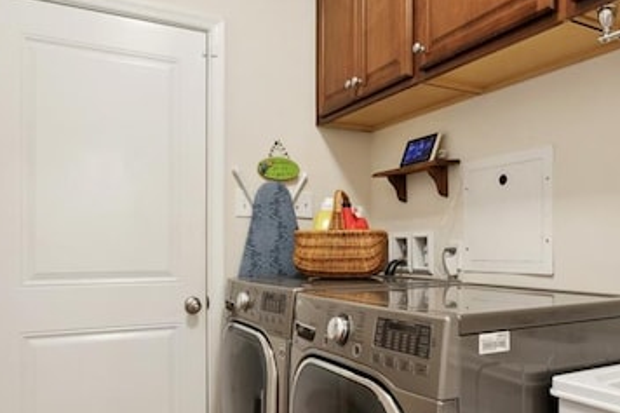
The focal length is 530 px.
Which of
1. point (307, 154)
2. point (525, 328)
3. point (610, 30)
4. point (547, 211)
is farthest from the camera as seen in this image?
point (307, 154)

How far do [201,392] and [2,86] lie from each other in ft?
4.70

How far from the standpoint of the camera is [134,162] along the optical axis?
7.48ft

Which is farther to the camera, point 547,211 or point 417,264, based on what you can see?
point 417,264

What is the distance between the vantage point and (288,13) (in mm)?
2639

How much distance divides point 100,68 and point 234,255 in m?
0.93

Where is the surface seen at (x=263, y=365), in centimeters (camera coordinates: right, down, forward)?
(-15, 53, 174)

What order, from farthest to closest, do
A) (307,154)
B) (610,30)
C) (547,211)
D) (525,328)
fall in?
(307,154), (547,211), (610,30), (525,328)

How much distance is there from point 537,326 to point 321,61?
5.95ft

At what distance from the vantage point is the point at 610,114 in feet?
5.25

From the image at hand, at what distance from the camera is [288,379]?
1558 mm

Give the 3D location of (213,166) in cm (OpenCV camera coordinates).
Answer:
(-42, -17, 240)

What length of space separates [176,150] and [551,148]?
150 centimetres

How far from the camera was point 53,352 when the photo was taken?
6.86ft

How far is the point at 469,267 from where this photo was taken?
2086 mm

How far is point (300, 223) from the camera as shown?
8.47ft

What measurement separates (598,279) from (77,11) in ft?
7.12

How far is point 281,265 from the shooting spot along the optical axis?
2.42m

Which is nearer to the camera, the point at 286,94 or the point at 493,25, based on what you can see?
the point at 493,25

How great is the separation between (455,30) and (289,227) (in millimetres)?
1149

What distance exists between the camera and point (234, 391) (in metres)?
2.04

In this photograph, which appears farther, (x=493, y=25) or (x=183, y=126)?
(x=183, y=126)

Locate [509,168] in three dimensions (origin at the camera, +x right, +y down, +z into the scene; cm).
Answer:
(74, -14, 194)
